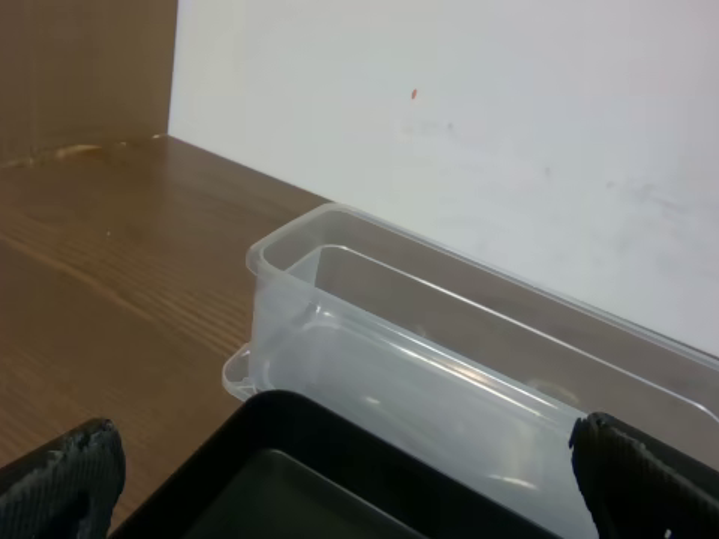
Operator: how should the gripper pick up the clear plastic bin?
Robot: Pinch it gently by the rim, since the thin plastic walls could flex.
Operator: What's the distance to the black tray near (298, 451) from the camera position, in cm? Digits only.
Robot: 29.2
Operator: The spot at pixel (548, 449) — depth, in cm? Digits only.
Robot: 25.3
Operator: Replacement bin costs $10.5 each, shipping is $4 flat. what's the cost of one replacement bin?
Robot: $10.5 each
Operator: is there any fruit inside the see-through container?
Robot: No, none in view.
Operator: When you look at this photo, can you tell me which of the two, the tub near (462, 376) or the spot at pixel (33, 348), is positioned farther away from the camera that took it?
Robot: spot at pixel (33, 348)
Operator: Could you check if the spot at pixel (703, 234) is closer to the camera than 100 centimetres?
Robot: Yes.
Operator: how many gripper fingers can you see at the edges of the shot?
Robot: Two gripper fingers are visible.
